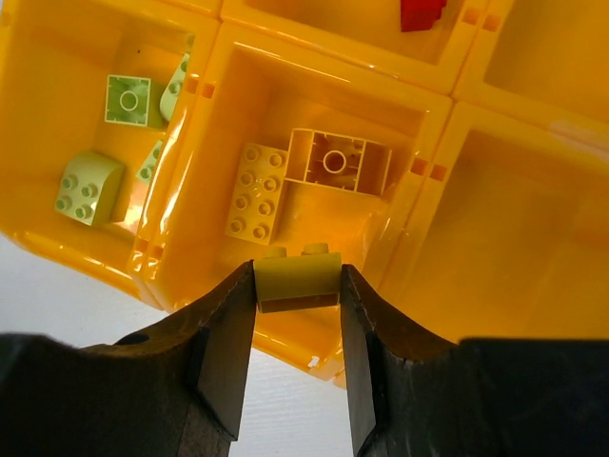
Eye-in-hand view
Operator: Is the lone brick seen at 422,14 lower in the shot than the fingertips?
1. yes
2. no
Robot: 2
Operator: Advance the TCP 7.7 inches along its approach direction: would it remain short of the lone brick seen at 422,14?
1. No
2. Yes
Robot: 1
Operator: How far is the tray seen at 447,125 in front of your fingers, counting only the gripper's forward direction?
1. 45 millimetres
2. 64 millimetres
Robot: 2
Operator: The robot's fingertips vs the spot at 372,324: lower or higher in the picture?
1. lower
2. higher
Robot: 2
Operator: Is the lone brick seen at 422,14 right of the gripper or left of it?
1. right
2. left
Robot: 1
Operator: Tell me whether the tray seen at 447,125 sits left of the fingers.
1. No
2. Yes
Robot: 1
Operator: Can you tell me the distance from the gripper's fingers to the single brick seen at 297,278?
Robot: 5 millimetres
